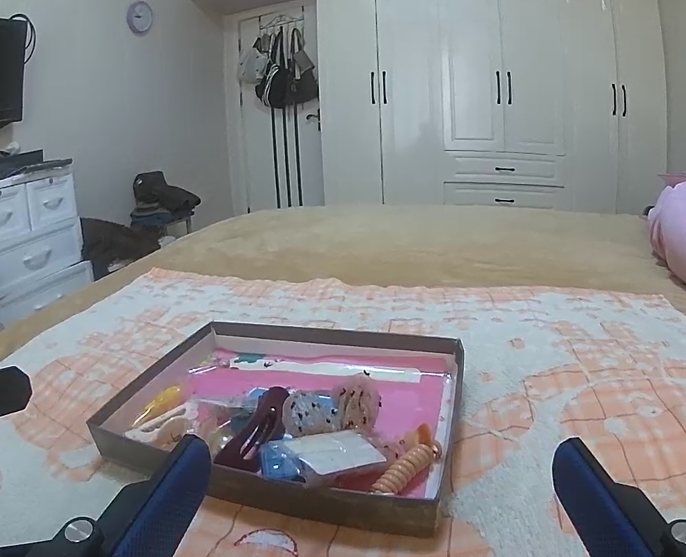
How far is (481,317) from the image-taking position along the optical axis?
549 millimetres

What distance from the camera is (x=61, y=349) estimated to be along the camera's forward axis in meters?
0.53

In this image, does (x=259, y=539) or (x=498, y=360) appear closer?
(x=259, y=539)

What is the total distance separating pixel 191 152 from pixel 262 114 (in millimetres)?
720

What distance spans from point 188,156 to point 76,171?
3.668 ft

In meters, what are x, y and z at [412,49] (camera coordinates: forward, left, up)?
(2.441, -0.411, 1.502)

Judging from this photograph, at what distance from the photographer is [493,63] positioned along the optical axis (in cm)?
234.3

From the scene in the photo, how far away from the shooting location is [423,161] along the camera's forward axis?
8.669 feet

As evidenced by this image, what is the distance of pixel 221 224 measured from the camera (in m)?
1.52

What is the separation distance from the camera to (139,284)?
82.1 cm

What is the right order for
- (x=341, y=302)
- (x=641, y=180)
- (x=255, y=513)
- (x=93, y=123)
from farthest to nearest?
(x=641, y=180)
(x=93, y=123)
(x=341, y=302)
(x=255, y=513)

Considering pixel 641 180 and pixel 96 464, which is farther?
pixel 641 180

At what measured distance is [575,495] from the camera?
0.258 ft

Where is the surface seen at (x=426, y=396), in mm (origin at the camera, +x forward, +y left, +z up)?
(389, -80, -113)

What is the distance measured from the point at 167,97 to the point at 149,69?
27.3 centimetres

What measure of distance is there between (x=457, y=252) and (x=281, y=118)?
9.108 ft

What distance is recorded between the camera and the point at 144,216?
2.29 metres

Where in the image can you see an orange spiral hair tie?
[410, 462]

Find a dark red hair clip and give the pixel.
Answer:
(252, 431)
